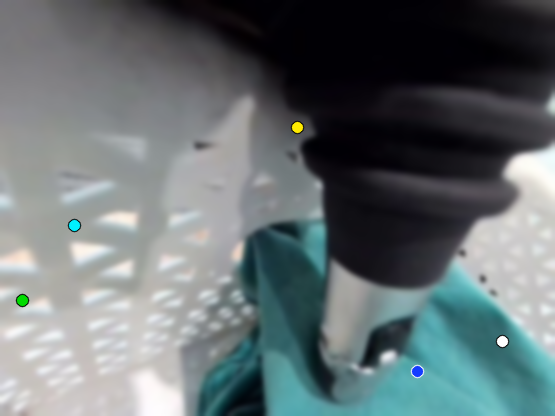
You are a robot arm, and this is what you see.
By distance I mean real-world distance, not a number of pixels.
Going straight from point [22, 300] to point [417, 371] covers 13 cm.
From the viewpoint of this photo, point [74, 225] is 7 cm away.
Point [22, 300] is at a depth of 7 cm.
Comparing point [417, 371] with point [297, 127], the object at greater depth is point [417, 371].
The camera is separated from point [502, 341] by 11 cm.
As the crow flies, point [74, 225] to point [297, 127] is 6 cm.
